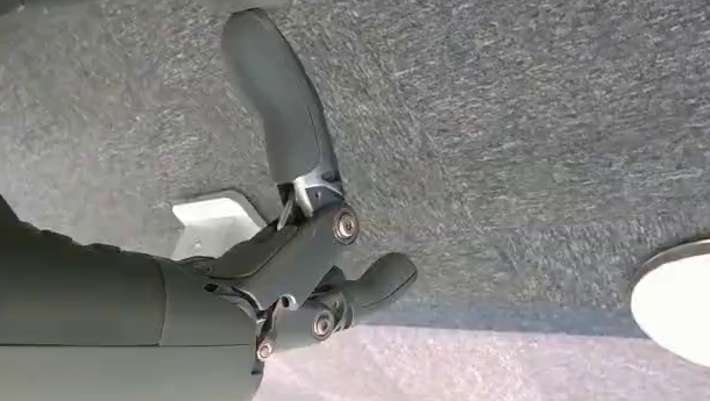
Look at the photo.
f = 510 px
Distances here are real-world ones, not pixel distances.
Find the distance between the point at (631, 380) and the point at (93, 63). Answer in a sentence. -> Going straight from the point at (631, 380) to the point at (93, 63) covers 1384mm.
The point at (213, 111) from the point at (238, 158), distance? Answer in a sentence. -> The real-world distance between the point at (213, 111) and the point at (238, 158) is approximately 140mm.
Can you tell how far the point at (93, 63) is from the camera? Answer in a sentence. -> The point at (93, 63) appears at a camera distance of 1040mm.
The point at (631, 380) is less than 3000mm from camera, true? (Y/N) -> Y
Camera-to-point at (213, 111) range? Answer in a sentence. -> Along the camera's viewing axis, the point at (213, 111) is 1036mm out.
